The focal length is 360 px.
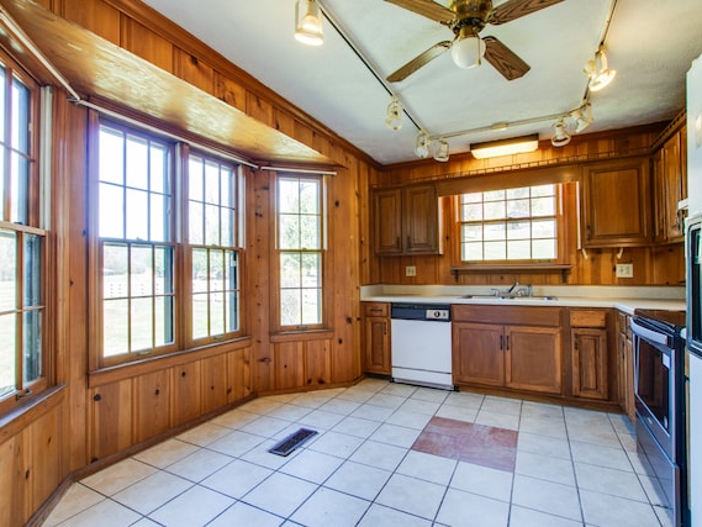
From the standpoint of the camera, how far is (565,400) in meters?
3.24

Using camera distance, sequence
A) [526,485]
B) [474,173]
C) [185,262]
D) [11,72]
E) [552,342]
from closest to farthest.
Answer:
[11,72] → [526,485] → [185,262] → [552,342] → [474,173]

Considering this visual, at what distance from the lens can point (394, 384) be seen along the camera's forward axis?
12.7ft

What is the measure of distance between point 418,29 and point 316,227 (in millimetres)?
2161

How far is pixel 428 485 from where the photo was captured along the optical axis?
203cm

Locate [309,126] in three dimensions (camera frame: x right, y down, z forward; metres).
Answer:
(-0.37, -1.21, 3.17)

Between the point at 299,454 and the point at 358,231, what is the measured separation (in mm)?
2383

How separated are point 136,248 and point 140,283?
24 centimetres

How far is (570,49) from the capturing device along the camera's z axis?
2.20 m

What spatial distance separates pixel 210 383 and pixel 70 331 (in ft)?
3.85

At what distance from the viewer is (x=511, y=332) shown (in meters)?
3.42

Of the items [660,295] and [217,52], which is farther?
[660,295]

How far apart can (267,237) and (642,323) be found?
9.66 ft

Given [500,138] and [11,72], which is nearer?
[11,72]

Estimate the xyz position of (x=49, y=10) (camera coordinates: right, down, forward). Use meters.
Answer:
(-1.27, -1.07, 1.49)

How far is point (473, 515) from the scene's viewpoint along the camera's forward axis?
5.84 ft

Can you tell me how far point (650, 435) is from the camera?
6.58ft

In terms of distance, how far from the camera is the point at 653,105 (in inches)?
116

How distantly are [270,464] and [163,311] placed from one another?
134 cm

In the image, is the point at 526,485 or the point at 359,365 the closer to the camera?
the point at 526,485

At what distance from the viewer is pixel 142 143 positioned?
8.32 ft

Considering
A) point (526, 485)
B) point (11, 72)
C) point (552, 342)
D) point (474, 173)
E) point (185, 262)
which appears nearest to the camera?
point (11, 72)

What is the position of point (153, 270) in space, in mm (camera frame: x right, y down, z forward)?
(-1444, 54, 2590)
